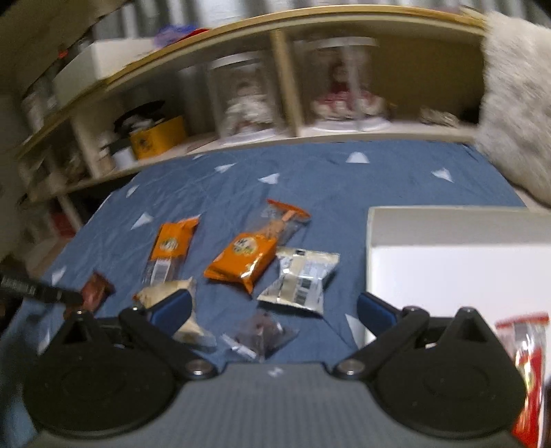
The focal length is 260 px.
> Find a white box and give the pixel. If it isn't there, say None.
(447,241)
